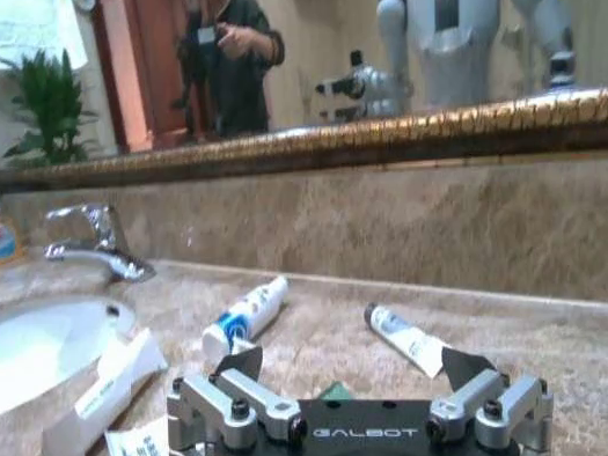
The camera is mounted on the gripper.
Q: the camera and point [475, 188] less than 100 cm apart? Yes or no?
A: yes
Q: the camera and point [507, 178] less than 100 cm apart? Yes or no?
A: yes
Q: the camera and point [506, 346] less than 20 cm apart? Yes or no?
A: no
Q: the camera and point [328, 310] less than 100 cm apart? Yes or no?
A: yes
